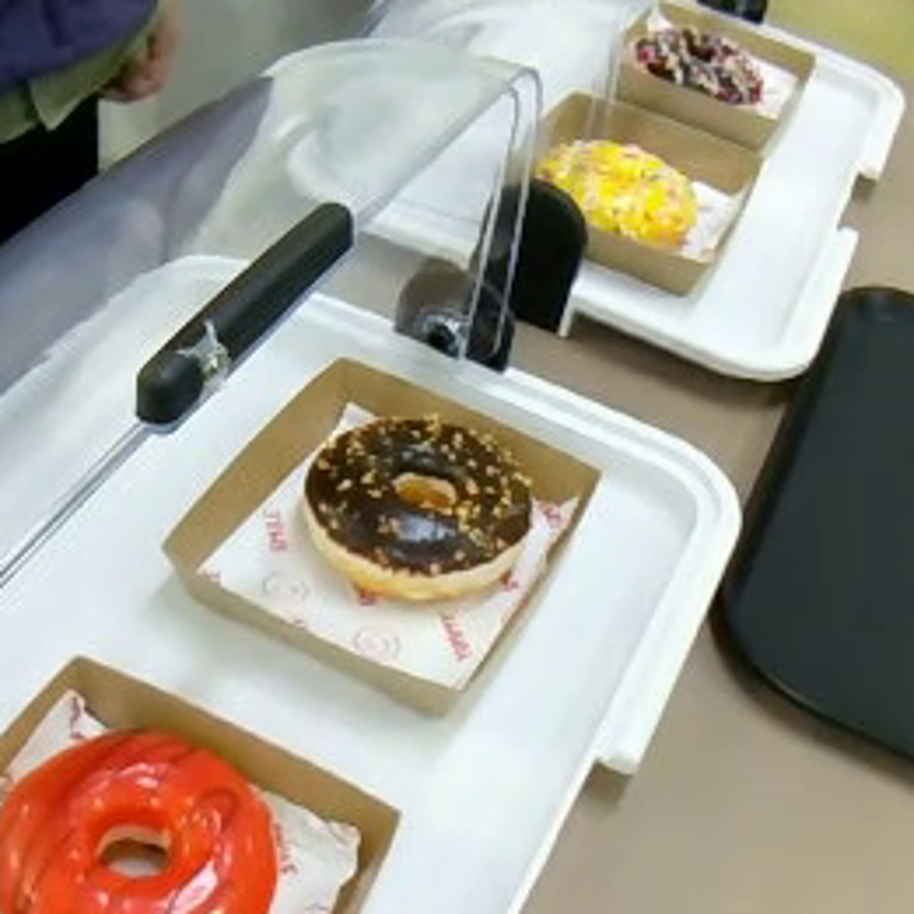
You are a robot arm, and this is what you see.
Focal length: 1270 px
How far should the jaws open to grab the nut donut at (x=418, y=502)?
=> 9.2 centimetres or so.
